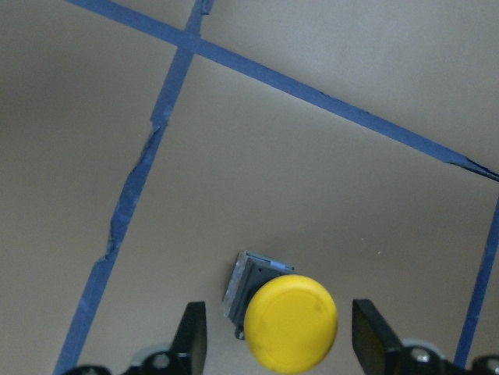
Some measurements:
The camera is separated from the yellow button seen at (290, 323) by 14.6 centimeters.
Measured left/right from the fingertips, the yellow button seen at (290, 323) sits 0.4 centimeters to the right.
